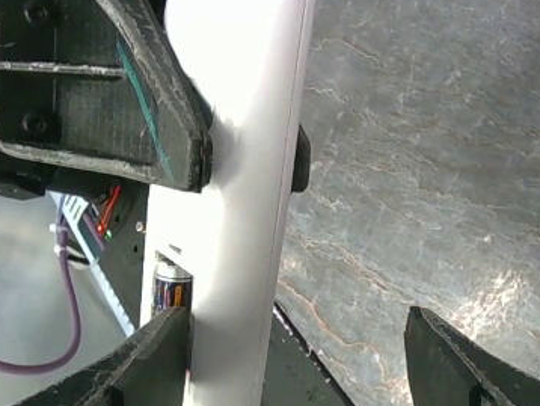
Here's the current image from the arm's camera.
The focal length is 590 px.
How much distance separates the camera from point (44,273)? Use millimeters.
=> about 592 millimeters
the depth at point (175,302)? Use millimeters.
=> about 146 millimeters
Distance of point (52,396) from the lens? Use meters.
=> about 0.092 meters
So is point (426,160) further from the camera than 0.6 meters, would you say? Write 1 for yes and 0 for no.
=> 0
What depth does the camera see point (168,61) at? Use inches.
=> about 5.2 inches
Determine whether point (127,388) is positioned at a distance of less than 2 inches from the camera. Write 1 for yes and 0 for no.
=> 0
